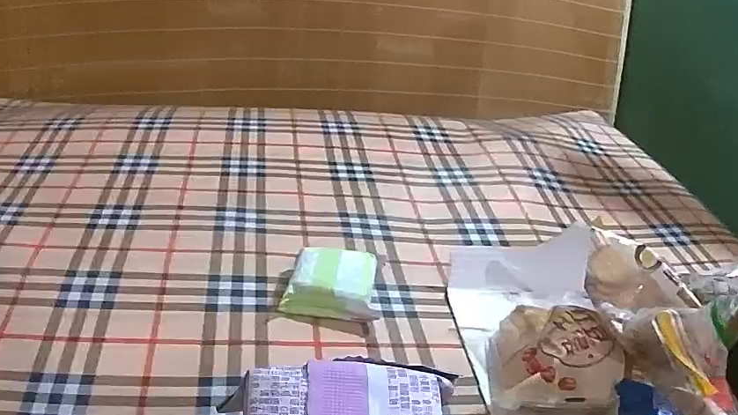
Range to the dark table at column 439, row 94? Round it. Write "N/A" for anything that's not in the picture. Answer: N/A
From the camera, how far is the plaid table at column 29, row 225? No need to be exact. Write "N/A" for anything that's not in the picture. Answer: 457 millimeters
